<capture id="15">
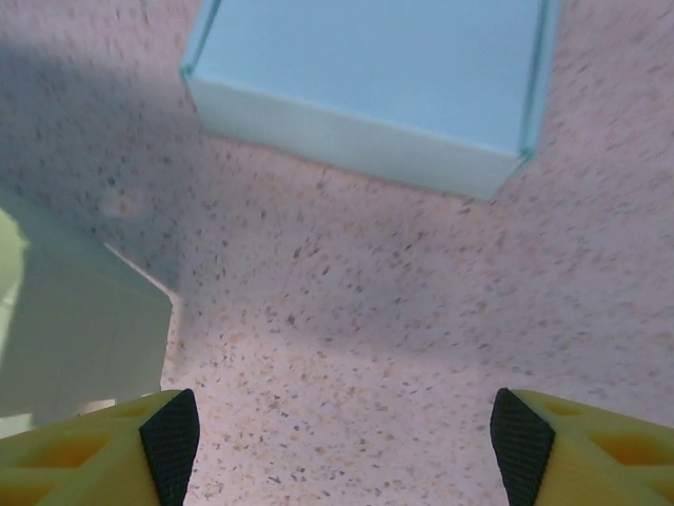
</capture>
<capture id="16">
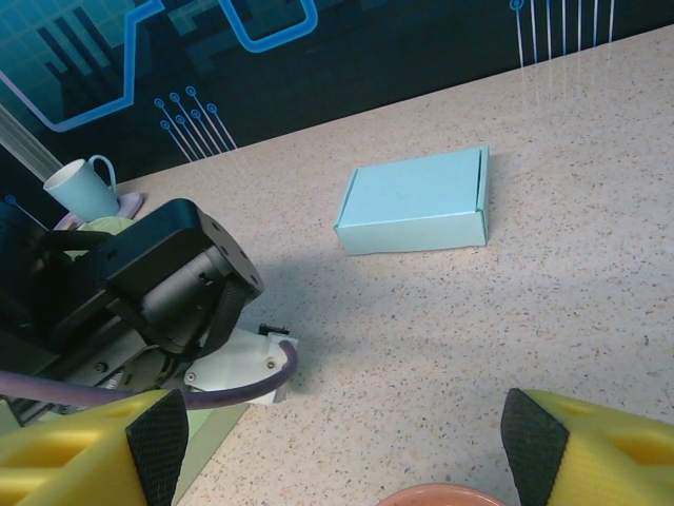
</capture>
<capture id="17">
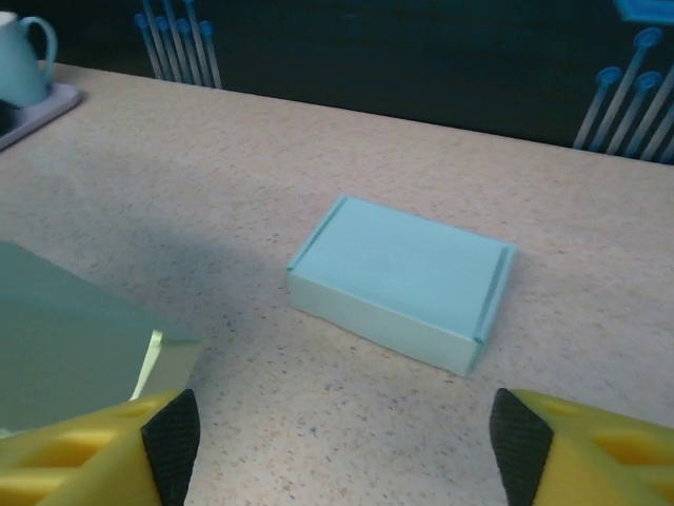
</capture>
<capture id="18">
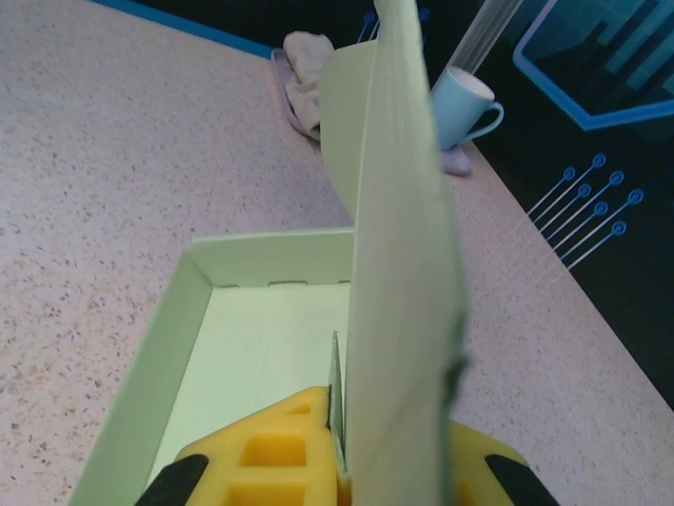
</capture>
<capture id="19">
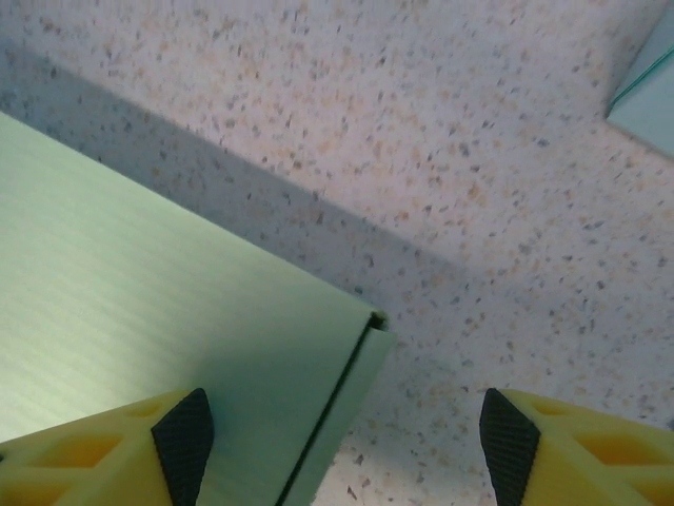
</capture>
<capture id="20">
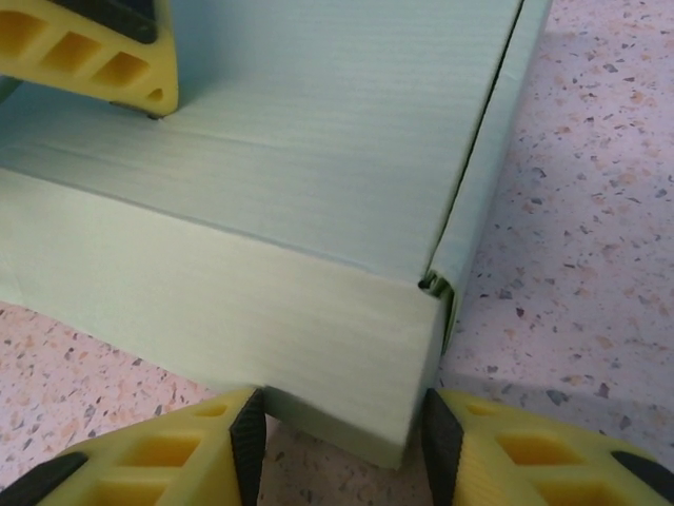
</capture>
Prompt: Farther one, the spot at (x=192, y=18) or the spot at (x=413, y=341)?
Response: The spot at (x=192, y=18)

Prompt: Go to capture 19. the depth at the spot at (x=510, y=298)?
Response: 5 in

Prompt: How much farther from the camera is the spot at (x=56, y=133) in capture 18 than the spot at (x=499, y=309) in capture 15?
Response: 6 in

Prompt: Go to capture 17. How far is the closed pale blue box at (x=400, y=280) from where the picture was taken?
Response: 12 in

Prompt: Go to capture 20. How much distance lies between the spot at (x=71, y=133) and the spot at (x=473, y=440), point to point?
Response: 5 in

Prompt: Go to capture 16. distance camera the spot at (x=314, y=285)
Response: 18 in

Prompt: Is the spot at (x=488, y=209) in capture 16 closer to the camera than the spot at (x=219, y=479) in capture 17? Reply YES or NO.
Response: NO

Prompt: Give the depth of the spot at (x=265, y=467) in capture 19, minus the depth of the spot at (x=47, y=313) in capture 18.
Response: -6 in

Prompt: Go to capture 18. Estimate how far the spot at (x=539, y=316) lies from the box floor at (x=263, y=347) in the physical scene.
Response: 14 in

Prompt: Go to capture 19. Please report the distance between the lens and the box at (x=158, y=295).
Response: 4 in

